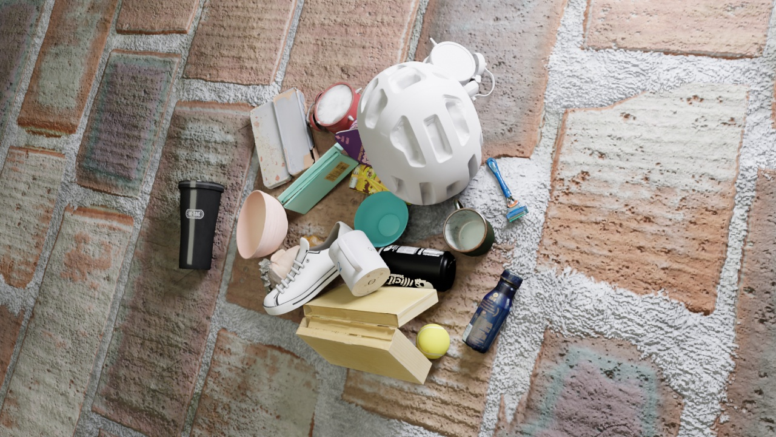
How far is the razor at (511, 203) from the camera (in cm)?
109.3
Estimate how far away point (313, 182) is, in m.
1.185
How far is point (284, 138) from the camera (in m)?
1.300
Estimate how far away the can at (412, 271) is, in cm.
110.2
